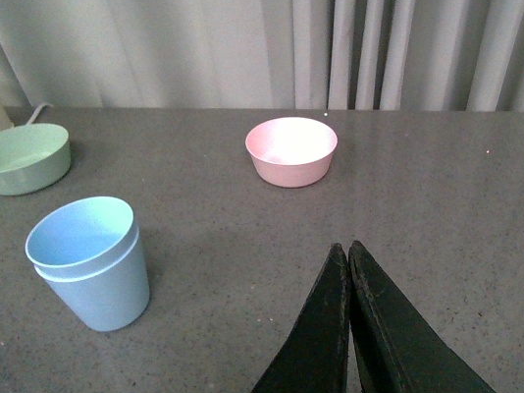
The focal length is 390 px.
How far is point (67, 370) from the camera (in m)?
0.301
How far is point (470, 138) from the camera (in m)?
0.606
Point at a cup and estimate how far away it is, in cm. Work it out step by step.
Location: (83, 248)
Edge pixels: (69, 203), (113, 329)
Apparent size = sqrt((113 - 69)^2 + (329 - 203)^2) = 133 px
Physical size: about 11.1 cm
Depth = focal length * physical size / apparent size = 390 * 11.1 / 133 = 32.5 cm
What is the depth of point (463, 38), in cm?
63.1
